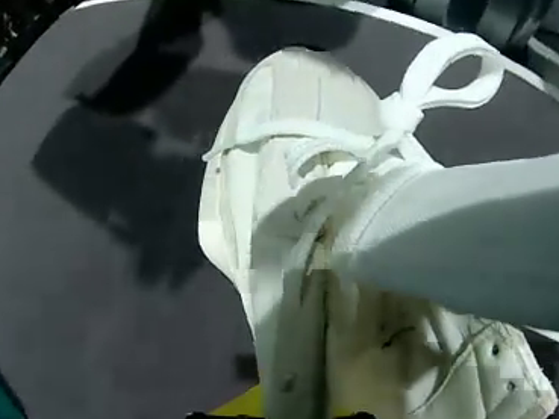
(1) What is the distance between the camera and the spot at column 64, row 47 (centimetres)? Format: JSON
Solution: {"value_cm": 47.5}
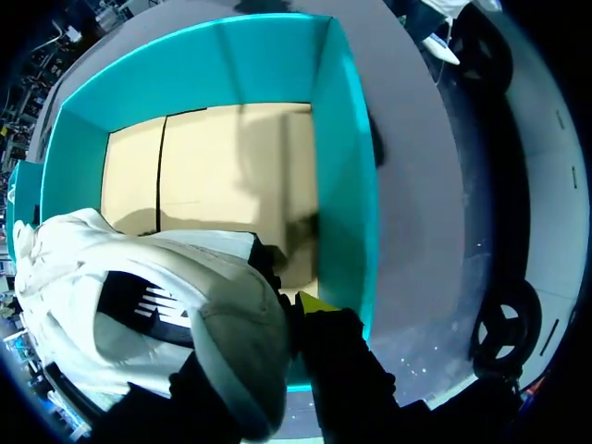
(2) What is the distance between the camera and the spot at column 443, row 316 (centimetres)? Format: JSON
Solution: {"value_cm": 25.4}
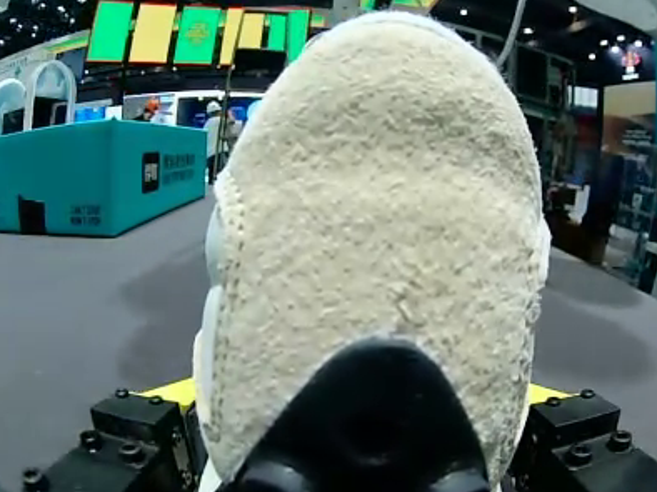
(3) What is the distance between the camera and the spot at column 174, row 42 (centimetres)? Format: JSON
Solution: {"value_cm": 461.1}
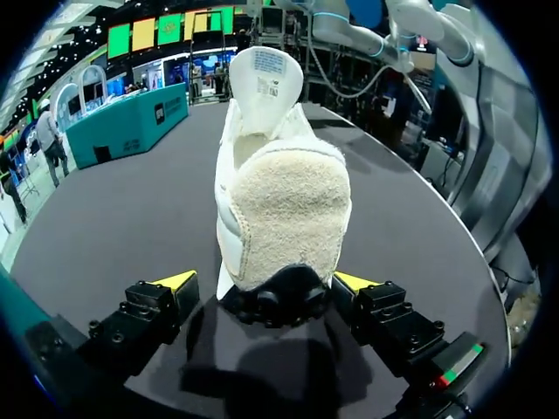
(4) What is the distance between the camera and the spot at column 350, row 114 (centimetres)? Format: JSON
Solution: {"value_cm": 255.0}
